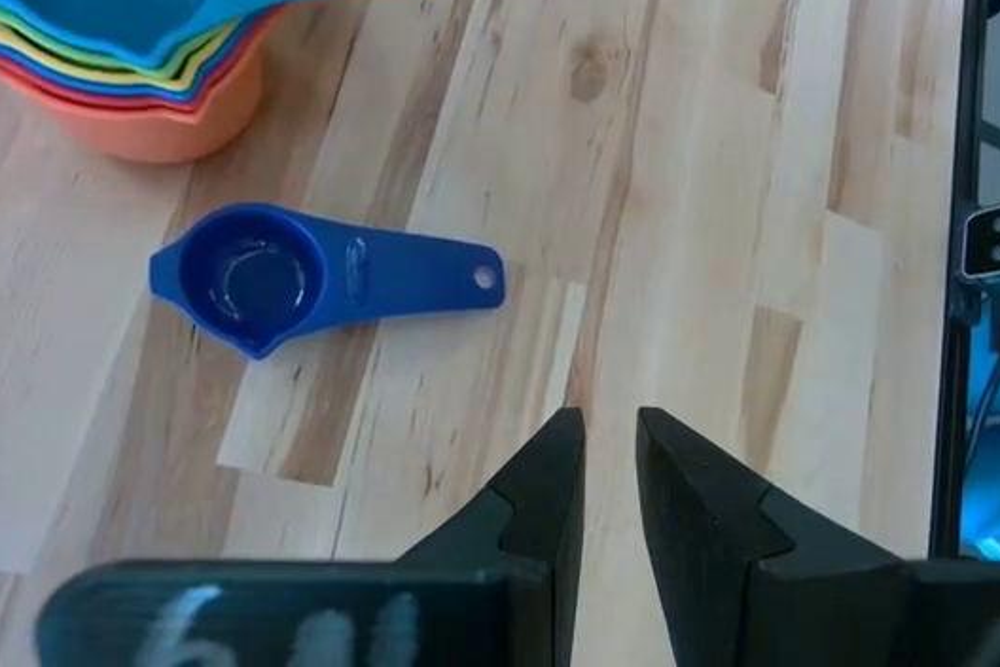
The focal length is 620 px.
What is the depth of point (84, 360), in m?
0.225
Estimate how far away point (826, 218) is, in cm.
35.1
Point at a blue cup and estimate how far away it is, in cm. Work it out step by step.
Pixel: (277, 275)
Edges: (165, 299), (445, 239)
Apparent size = sqrt((445 - 165)^2 + (299 - 239)^2) = 286 px
Actual size: about 10.6 cm
Distance = focal length * actual size / apparent size = 620 * 10.6 / 286 = 23.0 cm
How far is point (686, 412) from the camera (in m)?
0.303
